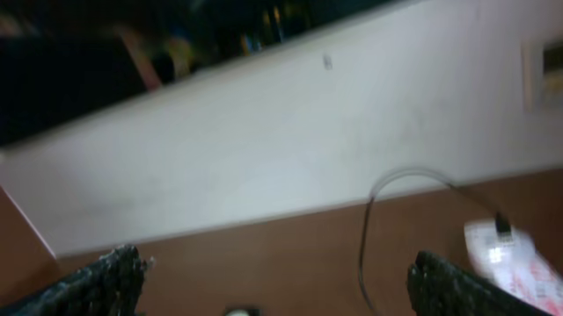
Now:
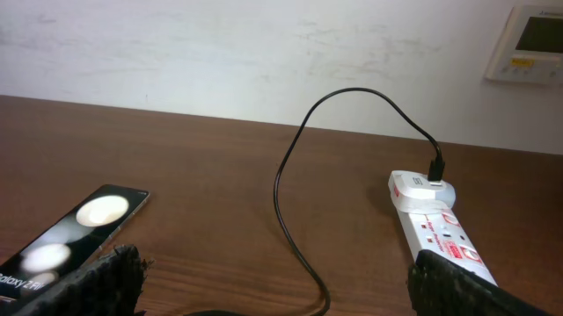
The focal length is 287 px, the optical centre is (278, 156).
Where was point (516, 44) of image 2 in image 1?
[542, 69]
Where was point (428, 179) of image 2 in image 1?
[498, 233]
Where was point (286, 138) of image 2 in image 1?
[355, 217]
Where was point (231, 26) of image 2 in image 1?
[282, 141]
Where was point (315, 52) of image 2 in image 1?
[356, 138]
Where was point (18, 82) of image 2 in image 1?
[142, 228]
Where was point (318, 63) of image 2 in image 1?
[361, 145]
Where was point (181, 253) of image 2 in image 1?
out of view
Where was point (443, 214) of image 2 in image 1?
[531, 271]
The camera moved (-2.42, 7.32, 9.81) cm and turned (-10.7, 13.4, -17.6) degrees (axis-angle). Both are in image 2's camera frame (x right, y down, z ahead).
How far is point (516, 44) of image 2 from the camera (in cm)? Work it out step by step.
Match in image 1: (542, 69)
Lens distortion: small
Without the rotation = (542, 69) rotated by (10.7, -13.4, 17.6) degrees = (466, 94)
Parallax in x = 466 - 516 = -50 px
Pixels from centre = 466 - 278 = 188 px
Depth = (focal length * move right - pixels from centre * move ahead) / parallax = (287 * (-2.42) - 188 * 9.81) / (-50) = (-694.54 - 1844.28) / (-50) = -2538.82 / (-50) = 50.8 cm
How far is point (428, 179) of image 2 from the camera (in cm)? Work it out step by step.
Match in image 1: (498, 233)
Lens distortion: small
Without the rotation = (498, 233) rotated by (10.7, -13.4, 17.6) degrees = (381, 215)
Parallax in x = 381 - 428 = -47 px
Pixels from centre = 381 - 278 = 103 px
Depth = (focal length * move right - pixels from centre * move ahead) / parallax = (287 * (-2.42) - 103 * 9.81) / (-47) = (-694.54 - 1010.43) / (-47) = -1704.97 / (-47) = 36.3 cm
